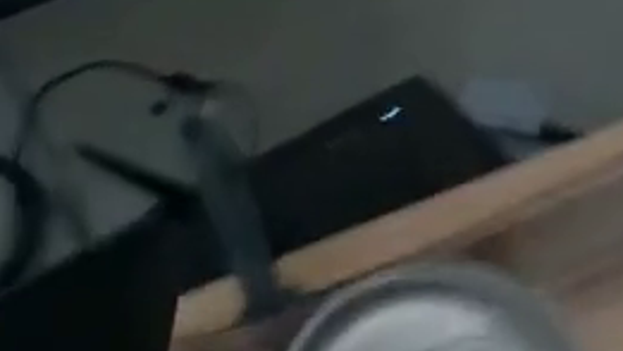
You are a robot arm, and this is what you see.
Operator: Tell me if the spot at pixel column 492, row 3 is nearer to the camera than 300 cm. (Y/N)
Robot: Y
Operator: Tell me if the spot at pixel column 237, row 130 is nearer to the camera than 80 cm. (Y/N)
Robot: N
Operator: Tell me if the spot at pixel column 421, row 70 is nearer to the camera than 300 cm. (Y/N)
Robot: Y
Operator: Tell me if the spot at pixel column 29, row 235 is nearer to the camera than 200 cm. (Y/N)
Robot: Y
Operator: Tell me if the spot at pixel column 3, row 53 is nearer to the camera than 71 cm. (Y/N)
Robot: N
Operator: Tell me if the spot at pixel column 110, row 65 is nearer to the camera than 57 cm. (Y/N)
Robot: N
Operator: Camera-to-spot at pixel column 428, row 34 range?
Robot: Somewhere near 125 cm.
